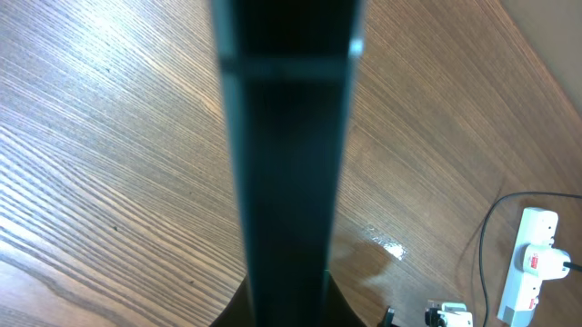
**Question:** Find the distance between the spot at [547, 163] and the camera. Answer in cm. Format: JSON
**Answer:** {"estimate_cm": 51}

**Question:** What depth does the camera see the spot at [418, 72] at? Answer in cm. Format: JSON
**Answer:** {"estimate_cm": 41}

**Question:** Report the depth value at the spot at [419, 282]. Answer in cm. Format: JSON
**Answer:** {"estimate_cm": 45}

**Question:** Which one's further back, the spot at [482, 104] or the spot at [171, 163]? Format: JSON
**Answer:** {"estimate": "spot at [482, 104]"}

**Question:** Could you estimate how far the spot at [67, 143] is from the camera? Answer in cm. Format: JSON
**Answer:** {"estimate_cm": 29}

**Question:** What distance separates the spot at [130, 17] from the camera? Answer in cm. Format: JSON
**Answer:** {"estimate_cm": 29}

